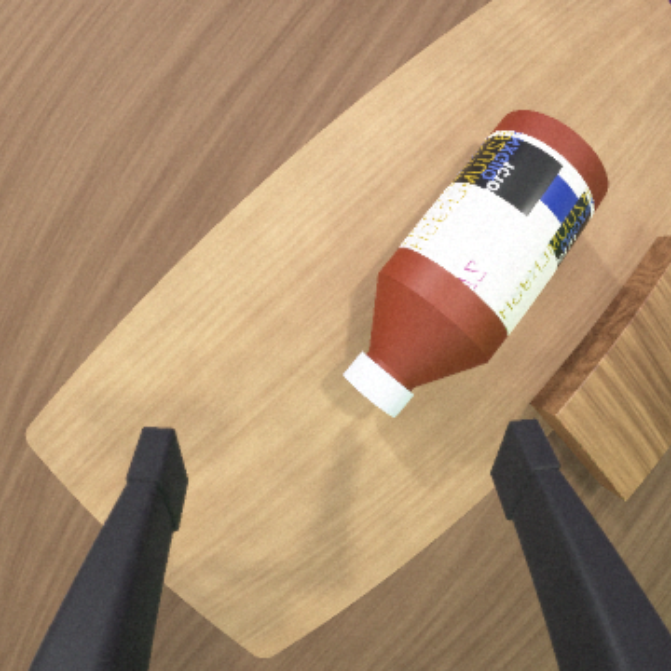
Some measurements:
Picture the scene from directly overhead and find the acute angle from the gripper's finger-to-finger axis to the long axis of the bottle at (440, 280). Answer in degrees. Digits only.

50

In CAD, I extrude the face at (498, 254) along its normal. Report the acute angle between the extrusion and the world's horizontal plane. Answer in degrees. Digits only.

86

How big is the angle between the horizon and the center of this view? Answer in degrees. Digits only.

84

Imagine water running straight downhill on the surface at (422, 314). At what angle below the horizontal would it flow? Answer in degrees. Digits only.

39

